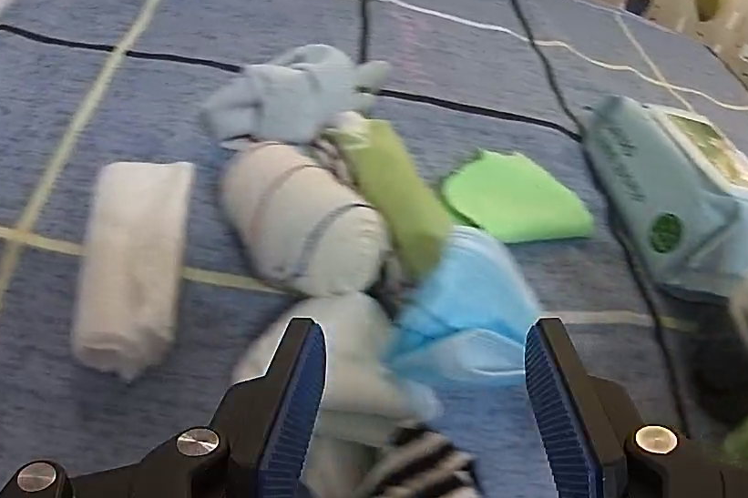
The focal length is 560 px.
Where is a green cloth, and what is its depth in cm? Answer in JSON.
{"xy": [502, 194], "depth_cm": 30.5}
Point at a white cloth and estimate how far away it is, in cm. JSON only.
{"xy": [310, 235], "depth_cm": 20.3}
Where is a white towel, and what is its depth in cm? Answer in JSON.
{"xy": [128, 297], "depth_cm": 18.4}
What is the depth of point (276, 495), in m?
0.075
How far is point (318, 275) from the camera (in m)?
0.203
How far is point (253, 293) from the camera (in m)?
0.231
